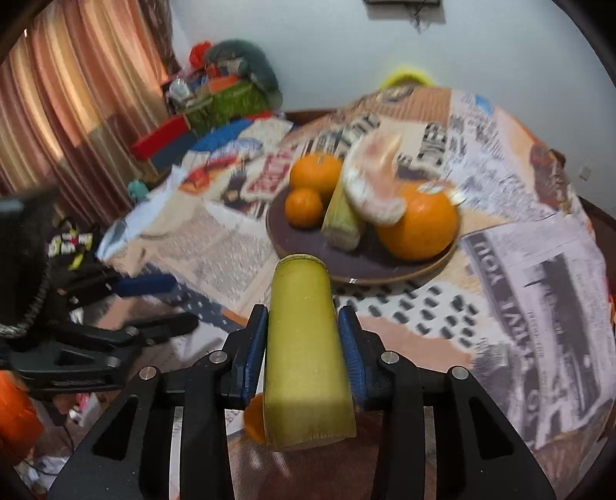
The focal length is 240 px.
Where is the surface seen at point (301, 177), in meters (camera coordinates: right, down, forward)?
(0.000, -0.080, 0.237)

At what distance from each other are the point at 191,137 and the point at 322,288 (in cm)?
113.7

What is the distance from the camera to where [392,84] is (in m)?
0.997

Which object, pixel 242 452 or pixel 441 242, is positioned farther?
pixel 441 242

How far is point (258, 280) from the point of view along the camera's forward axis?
21.0cm

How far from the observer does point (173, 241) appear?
0.263m

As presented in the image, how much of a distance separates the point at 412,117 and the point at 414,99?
84 mm

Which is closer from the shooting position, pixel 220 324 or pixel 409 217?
pixel 409 217

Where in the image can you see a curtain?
(69, 96)

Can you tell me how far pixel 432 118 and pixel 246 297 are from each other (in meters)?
0.436

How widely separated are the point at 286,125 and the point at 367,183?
85.7cm

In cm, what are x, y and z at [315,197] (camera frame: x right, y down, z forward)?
(1.4, -5.5, 22.0)

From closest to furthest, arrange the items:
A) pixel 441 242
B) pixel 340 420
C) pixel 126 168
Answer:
pixel 340 420 < pixel 441 242 < pixel 126 168

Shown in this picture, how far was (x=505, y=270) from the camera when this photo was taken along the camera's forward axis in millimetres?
150

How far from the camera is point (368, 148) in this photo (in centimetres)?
17.9

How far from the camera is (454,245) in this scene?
0.547 feet

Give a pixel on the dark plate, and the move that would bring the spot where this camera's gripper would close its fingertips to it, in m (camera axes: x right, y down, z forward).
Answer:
(443,262), offset (0.118, -0.031, 0.045)

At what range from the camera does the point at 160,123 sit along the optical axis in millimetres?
1313

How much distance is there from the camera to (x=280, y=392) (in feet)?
0.263
